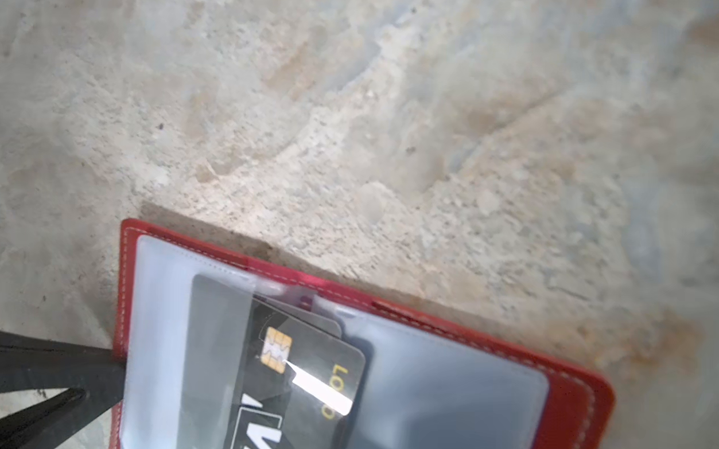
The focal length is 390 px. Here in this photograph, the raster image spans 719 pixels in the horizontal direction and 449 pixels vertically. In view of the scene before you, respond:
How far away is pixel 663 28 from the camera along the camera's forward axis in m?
0.090

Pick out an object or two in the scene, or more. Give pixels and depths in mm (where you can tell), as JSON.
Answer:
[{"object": "black VIP credit card", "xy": [290, 411], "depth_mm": 109}, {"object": "clear sleeve", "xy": [439, 411]}]

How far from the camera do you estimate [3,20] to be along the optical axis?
186 mm

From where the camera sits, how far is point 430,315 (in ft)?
0.342

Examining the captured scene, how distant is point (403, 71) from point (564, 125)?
42 mm

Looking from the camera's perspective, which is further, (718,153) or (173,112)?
(173,112)

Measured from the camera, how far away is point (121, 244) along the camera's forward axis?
5.89 inches

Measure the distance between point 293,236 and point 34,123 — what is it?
5.90 inches

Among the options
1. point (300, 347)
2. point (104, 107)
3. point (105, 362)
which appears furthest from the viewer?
point (104, 107)

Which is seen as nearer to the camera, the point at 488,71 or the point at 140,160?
the point at 488,71

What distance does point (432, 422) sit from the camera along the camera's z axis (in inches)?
3.79

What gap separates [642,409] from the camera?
0.086 m

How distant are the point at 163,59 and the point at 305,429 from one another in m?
0.131

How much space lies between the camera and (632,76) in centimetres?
9.2

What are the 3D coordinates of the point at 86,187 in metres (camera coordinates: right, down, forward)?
(-0.118, -0.015, 0.162)

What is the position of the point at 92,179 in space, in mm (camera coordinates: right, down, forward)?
(-115, -18, 160)

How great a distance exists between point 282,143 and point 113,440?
0.140m

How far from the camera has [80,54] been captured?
0.163m
